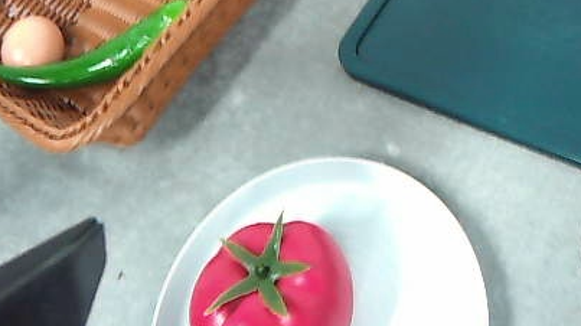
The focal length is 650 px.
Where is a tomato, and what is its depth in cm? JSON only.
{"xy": [270, 310], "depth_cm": 30.1}
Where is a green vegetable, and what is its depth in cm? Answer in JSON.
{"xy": [104, 62], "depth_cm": 46.6}
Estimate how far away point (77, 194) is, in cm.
45.6
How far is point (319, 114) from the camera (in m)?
0.429
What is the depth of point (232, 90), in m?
0.463
